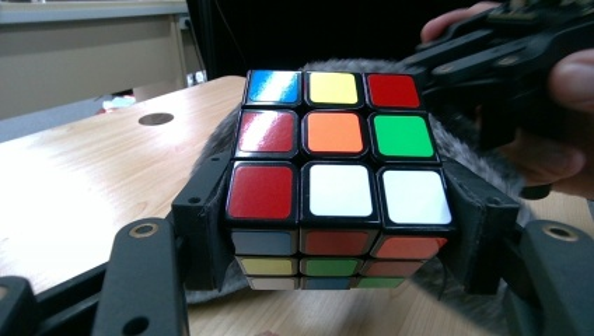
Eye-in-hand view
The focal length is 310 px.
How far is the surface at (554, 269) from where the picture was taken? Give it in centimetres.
5 cm
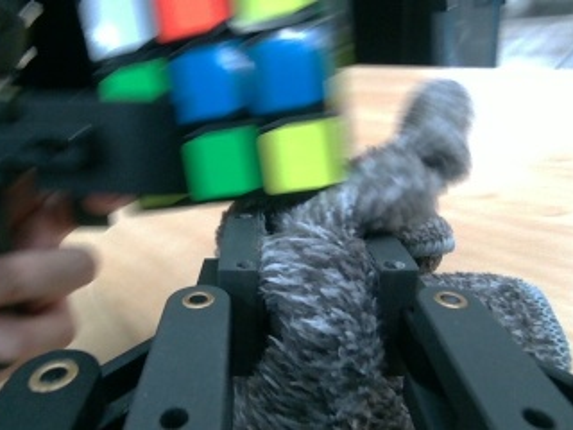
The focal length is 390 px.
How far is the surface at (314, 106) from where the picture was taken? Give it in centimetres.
9 cm
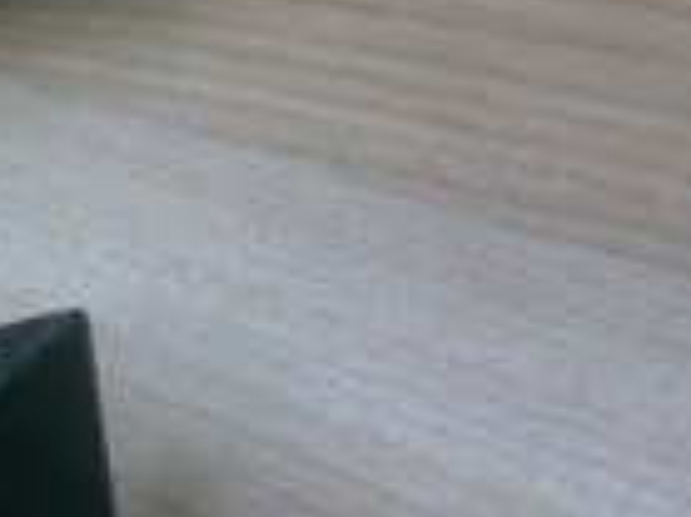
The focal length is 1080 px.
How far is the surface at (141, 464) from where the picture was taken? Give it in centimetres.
10 cm
